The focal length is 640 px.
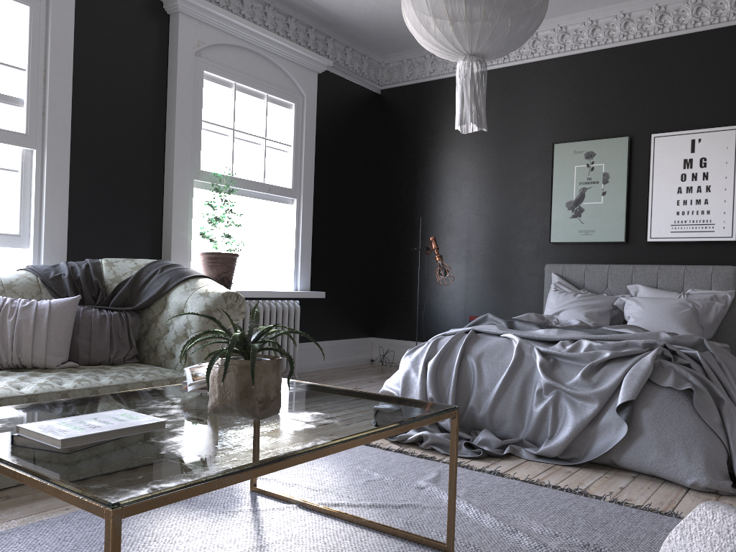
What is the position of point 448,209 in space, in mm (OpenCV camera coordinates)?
(965, -946, 7608)

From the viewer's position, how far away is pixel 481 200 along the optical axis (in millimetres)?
7353

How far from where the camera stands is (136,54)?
5358 millimetres

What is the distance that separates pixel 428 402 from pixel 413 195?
5664 mm

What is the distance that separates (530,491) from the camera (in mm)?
3198

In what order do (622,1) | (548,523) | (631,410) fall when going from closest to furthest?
1. (548,523)
2. (631,410)
3. (622,1)

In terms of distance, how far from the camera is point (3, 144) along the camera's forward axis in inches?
175

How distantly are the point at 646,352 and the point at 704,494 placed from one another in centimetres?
89

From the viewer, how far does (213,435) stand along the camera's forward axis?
1.84 metres

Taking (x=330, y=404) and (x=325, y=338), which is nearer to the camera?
(x=330, y=404)

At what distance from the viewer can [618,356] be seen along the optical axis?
12.7 feet

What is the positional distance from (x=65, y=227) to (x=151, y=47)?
180cm

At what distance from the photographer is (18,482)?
9.90ft

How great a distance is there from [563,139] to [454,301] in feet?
7.12

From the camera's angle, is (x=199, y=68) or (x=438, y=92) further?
(x=438, y=92)

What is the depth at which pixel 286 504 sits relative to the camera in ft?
9.46

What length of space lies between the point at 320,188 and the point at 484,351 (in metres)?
3.59

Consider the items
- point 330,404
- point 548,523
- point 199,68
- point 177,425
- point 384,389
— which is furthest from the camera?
point 199,68

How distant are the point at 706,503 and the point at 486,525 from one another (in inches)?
85.4

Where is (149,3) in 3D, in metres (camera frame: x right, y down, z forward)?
(-1.87, -2.44, 5.44)

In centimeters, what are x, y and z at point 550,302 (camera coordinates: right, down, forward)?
(179, 14, 622)

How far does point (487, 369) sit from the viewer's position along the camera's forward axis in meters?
4.27

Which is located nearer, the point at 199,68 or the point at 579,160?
the point at 199,68
